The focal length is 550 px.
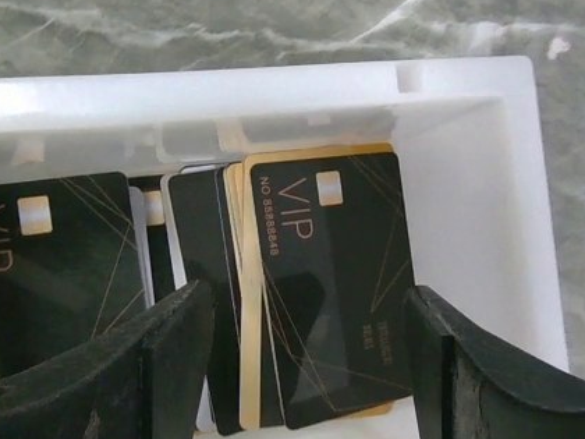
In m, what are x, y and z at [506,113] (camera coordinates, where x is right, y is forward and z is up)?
(0.052, 0.131, 0.026)

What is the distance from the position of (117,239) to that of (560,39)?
0.590ft

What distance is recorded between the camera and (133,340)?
10.3cm

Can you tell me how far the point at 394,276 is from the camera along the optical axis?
0.606 ft

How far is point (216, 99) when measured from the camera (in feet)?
0.386

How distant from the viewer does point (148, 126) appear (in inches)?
4.69

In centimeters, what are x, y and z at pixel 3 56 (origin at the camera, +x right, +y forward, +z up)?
(-9.4, 18.4, 5.3)

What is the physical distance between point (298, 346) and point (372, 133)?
72 mm

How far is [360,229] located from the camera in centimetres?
18.1

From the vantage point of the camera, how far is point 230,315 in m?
0.175

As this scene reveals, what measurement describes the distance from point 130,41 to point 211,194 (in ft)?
0.202

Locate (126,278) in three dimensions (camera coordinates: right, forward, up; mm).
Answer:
(-48, 163, -17)

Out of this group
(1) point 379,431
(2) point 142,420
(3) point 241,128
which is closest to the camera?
(2) point 142,420

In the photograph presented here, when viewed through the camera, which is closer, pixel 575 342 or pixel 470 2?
pixel 470 2

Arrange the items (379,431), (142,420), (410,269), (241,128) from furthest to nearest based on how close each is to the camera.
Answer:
1. (379,431)
2. (410,269)
3. (241,128)
4. (142,420)

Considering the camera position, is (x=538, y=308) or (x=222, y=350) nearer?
(x=538, y=308)

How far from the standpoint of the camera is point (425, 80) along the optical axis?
12.7cm

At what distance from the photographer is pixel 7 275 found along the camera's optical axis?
156 millimetres

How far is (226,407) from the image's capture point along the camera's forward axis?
0.579ft

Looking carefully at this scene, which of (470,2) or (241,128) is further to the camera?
(470,2)

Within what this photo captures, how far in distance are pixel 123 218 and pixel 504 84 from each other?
111 mm

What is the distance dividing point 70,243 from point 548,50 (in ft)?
0.609

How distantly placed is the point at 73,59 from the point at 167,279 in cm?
8.0
